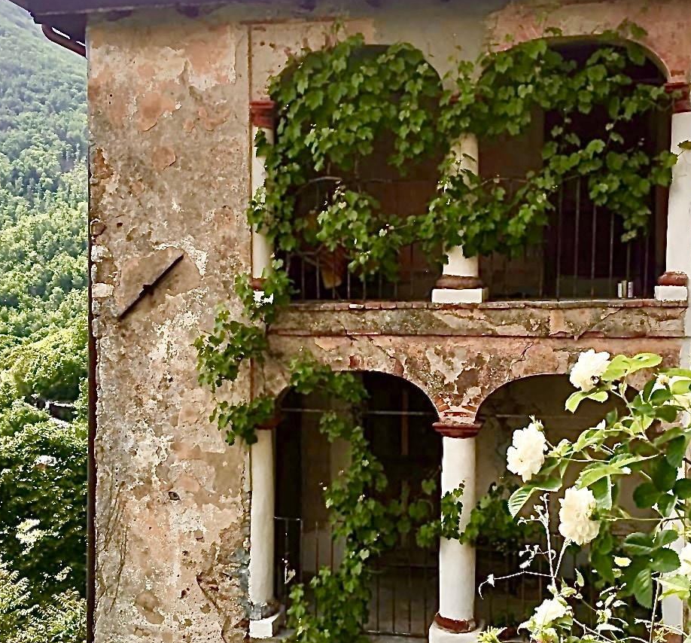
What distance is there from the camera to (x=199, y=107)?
646 centimetres

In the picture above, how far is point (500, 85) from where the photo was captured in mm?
5983

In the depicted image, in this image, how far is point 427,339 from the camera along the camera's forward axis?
245 inches

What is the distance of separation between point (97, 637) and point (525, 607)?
3653mm

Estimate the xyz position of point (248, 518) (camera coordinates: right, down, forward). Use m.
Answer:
(-0.78, 1.60, 6.62)

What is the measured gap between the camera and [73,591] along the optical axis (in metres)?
14.0

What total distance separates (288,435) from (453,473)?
101 inches

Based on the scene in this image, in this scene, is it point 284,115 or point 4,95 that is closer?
point 284,115

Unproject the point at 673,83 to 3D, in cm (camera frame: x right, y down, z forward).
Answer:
(233, -169, 563)

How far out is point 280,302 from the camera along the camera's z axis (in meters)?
6.28

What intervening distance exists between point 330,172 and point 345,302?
139 cm

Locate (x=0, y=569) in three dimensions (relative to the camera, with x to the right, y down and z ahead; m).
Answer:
(-5.52, 3.97, 13.23)

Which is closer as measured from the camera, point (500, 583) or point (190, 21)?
point (190, 21)

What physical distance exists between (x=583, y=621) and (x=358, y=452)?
2.53 meters

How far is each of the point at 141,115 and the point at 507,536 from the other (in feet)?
14.4

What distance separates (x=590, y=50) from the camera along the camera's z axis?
6939 millimetres

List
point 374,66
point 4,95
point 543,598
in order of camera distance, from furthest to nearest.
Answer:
1. point 4,95
2. point 543,598
3. point 374,66

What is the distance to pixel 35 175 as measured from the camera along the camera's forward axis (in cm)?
5860

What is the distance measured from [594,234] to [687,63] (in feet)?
4.45

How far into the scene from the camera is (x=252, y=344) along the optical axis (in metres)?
6.33

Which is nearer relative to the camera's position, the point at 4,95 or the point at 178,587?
the point at 178,587

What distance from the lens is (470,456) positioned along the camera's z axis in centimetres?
629

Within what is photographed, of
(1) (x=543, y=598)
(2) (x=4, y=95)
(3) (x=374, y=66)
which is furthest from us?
(2) (x=4, y=95)
